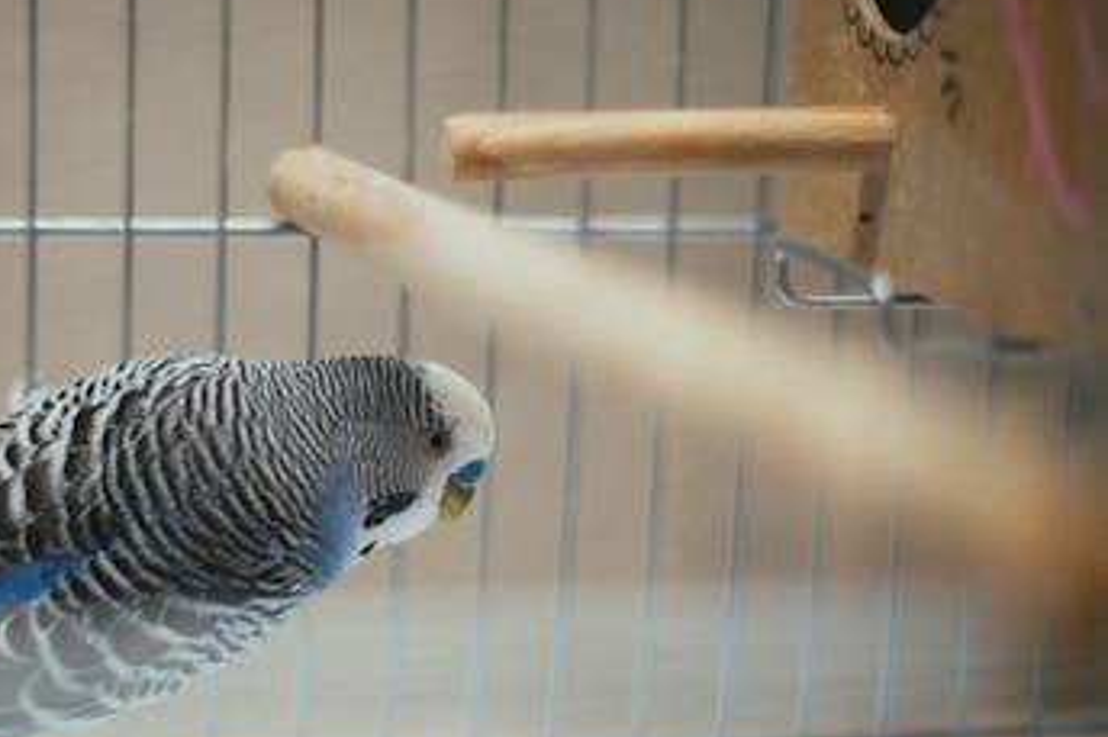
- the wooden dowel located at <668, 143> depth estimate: 474 mm
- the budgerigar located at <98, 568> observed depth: 486 mm
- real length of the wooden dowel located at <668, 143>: 61 mm
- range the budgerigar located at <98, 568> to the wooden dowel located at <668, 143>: 98 mm
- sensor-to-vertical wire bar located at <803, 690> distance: 548 mm
